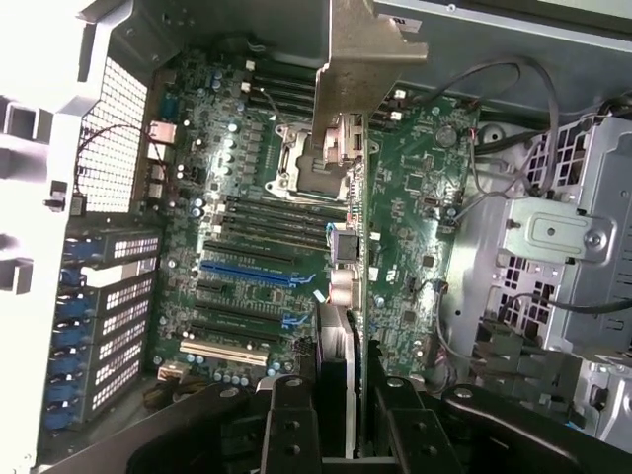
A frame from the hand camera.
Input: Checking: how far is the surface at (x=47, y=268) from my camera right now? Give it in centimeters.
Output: 23.7 cm
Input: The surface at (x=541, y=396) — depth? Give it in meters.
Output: 0.316 m
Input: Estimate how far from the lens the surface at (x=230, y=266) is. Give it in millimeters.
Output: 385 mm
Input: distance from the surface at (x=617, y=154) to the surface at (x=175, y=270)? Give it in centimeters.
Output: 40.2 cm
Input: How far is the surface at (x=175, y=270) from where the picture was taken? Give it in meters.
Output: 0.388 m
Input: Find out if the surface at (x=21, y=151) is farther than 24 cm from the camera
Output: yes
